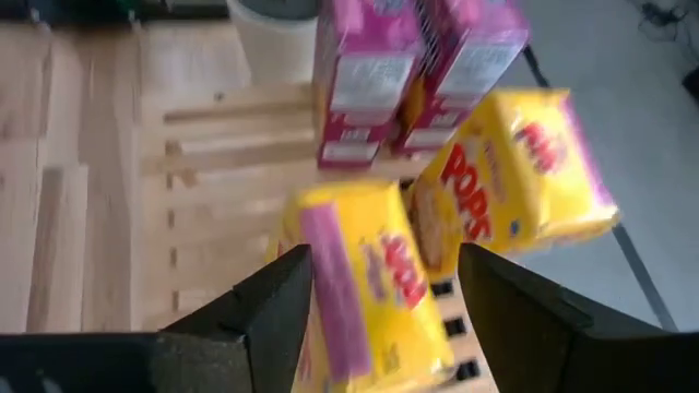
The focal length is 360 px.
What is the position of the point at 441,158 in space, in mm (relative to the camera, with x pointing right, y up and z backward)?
(52, 24, -217)

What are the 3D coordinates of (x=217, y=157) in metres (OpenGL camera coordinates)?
(-0.099, 0.029, -0.254)

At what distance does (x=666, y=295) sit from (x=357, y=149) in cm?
180.5

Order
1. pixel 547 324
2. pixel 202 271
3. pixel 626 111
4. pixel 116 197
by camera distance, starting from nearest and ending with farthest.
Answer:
pixel 547 324
pixel 202 271
pixel 116 197
pixel 626 111

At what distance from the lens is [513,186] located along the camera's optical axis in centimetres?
15.3

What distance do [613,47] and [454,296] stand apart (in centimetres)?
249.2

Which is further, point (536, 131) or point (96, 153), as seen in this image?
point (96, 153)

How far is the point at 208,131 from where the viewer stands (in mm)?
261

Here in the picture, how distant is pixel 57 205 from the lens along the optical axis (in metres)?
0.378

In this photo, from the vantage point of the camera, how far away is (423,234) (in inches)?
9.61

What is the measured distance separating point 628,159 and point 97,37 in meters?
2.084

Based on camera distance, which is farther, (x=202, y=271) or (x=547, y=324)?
(x=202, y=271)

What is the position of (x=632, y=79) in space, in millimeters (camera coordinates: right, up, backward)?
(1548, 665, -1968)

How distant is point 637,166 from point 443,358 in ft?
6.884

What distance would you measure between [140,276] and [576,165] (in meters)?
0.396

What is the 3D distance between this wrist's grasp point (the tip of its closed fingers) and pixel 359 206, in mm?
21

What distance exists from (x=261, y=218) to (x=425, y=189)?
113mm

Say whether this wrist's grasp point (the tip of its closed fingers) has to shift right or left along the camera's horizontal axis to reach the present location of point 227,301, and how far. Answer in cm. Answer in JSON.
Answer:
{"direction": "left", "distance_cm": 3.5}

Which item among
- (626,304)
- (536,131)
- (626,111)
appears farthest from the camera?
(626,111)

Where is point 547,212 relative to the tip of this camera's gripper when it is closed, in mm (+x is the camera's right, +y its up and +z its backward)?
(66, 13, -33)

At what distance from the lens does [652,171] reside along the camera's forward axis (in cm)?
170.8

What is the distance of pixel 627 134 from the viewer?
70.12 inches

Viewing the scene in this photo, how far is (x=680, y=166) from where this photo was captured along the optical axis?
176.2 cm

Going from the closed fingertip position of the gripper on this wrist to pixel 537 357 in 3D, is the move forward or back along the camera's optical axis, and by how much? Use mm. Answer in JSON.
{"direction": "back", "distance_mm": 41}

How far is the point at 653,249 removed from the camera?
152.4cm

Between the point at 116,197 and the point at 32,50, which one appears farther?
the point at 32,50

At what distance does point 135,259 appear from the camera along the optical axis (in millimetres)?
372
